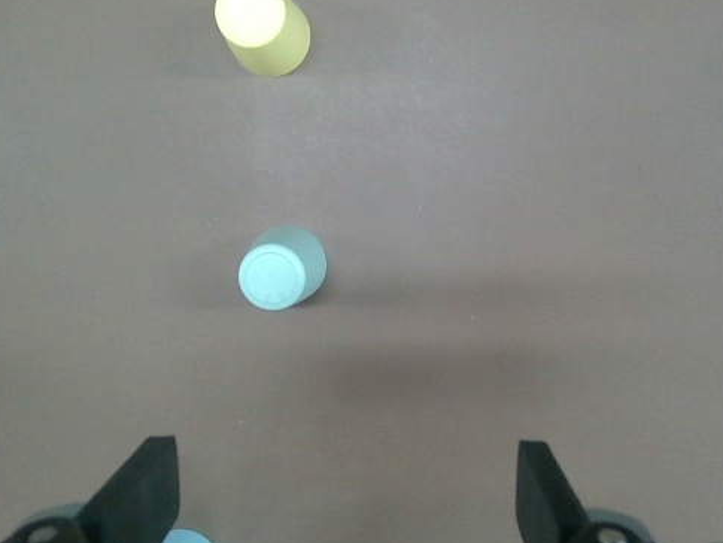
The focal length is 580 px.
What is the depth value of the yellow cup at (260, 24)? 460 mm
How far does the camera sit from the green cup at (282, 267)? 486 mm
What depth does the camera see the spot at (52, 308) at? 591 mm
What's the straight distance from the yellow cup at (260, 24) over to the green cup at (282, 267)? 198 mm
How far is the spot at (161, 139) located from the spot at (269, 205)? 120 mm
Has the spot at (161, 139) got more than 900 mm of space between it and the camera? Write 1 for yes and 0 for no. 0
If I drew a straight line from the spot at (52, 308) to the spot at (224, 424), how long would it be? 207 mm
